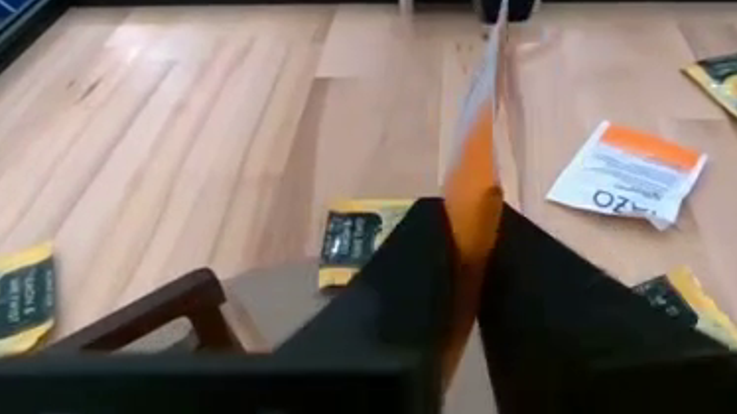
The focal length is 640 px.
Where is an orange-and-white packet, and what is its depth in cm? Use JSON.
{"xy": [631, 174], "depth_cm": 36.8}
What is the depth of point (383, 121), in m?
0.42
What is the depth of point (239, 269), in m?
0.32
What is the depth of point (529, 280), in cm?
7.4
